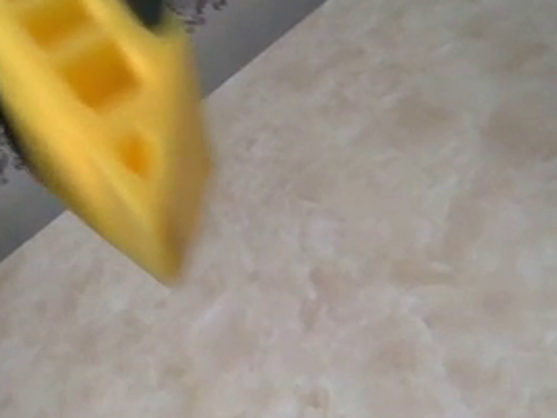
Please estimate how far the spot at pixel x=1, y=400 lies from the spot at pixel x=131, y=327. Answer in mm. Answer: Approximately 124 millimetres
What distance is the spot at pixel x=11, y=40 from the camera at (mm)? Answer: Approximately 125 millimetres
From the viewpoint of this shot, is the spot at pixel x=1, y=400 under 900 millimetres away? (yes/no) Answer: Yes
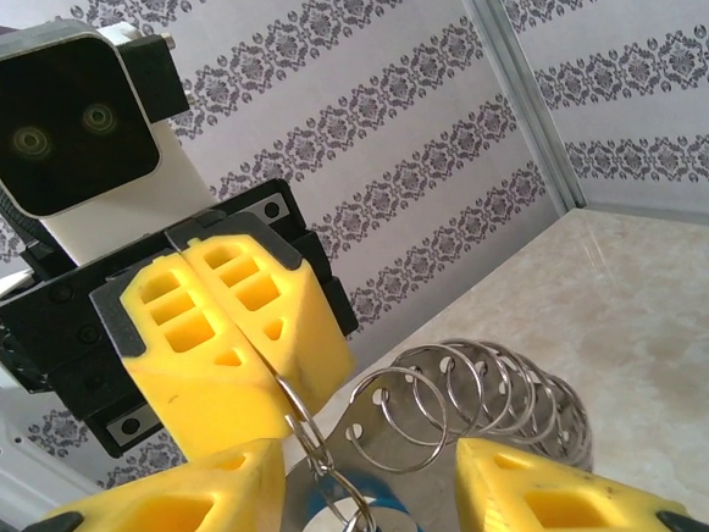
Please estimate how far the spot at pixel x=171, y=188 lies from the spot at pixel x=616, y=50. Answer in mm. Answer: Approximately 669 millimetres
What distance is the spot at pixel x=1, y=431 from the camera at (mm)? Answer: Approximately 414 millimetres
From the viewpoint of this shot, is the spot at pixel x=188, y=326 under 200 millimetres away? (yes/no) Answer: Yes
